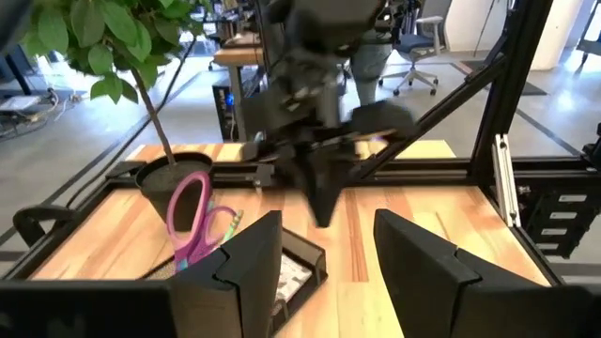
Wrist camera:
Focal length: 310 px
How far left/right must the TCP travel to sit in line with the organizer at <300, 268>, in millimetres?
13 left
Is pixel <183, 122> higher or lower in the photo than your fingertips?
higher
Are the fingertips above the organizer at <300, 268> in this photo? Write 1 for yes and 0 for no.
1
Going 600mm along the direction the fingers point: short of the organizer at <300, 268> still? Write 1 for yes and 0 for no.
0
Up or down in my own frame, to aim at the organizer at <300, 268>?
down
